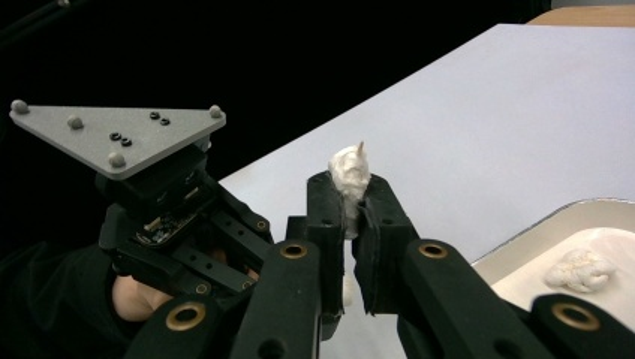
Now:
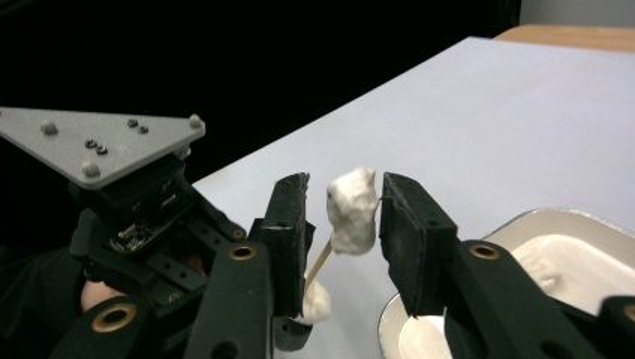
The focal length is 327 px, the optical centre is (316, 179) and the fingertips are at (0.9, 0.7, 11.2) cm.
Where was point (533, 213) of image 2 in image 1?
[579, 204]
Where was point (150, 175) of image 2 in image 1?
[173, 167]
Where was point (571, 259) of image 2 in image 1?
[625, 254]
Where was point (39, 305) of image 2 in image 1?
[74, 299]
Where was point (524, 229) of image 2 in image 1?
[569, 222]
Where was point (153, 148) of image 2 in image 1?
[176, 139]
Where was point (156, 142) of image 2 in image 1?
[178, 133]
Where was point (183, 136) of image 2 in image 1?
[205, 127]
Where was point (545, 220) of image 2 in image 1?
[593, 212]
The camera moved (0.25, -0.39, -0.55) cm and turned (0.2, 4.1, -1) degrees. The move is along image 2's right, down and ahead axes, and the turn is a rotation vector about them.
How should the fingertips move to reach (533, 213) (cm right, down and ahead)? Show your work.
Same point in image 1: (579, 204)
Lens distortion: small
With the camera's turn undone = (579, 204) rotated by (-0.2, -4.1, 1) degrees = (542, 208)
Shift in x = 542 - 533 = 9 px, too small to triangulate
Depth: about 21.1 cm
Right of the camera: about 14.2 cm
Down from the camera: about 2.2 cm
Offset = (right, down, depth) - fingertips = (14.2, 2.2, 21.1) - (0.9, 0.7, 11.2) = (13.3, 1.5, 9.9) cm
Is that point where the fingertips would close? no
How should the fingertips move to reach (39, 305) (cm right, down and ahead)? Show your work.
Same point in image 1: (74, 299)
Lens distortion: small
With the camera's turn undone = (74, 299) rotated by (-0.2, -4.1, 1) degrees = (33, 303)
Shift in x = 33 - 39 = -6 px, too small to triangulate
Depth: about 23.0 cm
Right of the camera: about -19.7 cm
Down from the camera: about 9.0 cm
Offset = (right, down, depth) - fingertips = (-19.7, 9.0, 23.0) - (0.9, 0.7, 11.2) = (-20.6, 8.3, 11.8) cm
Is that point where the fingertips would close? no
